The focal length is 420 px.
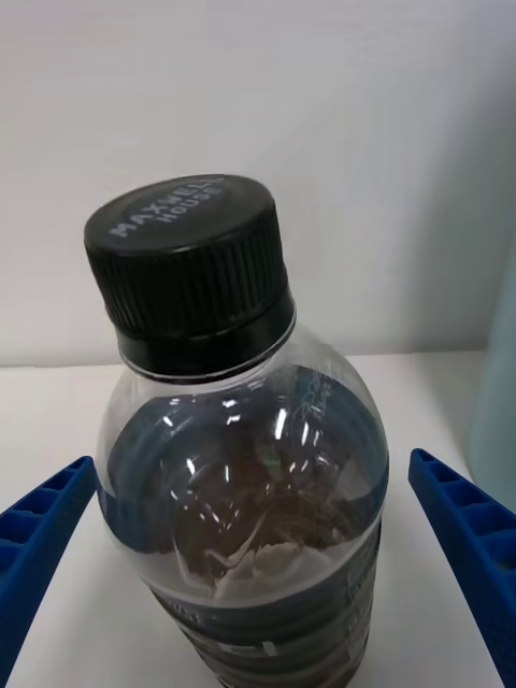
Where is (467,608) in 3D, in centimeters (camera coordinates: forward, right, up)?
(17.6, 8.9, -11.1)

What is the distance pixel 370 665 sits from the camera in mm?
164

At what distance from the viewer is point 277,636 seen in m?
0.095

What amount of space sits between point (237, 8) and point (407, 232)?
148 millimetres

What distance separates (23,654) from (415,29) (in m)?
0.330

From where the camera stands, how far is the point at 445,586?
0.184 meters

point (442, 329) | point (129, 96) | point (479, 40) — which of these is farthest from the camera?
point (442, 329)

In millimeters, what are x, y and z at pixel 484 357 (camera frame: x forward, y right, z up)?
(296, 160, -8)

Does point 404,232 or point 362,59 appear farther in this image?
point 404,232

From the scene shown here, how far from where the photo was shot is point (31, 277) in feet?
0.985

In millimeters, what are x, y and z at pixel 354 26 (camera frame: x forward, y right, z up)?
(195, 46, 149)

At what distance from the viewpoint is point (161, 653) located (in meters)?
0.175

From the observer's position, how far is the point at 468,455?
22.9 centimetres

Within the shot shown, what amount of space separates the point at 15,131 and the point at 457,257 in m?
0.273

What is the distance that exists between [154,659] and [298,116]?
0.264 meters

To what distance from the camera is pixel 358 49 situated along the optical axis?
20.1cm

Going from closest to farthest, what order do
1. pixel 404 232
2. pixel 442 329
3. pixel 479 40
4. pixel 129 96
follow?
pixel 479 40 < pixel 129 96 < pixel 404 232 < pixel 442 329

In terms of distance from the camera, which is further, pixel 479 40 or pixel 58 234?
pixel 58 234

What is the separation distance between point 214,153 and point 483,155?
0.478 feet

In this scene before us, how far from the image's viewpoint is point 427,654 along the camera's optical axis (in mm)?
165

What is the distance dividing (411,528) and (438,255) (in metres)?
0.161

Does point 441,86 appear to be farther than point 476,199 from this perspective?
No

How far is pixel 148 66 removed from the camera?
0.215 meters
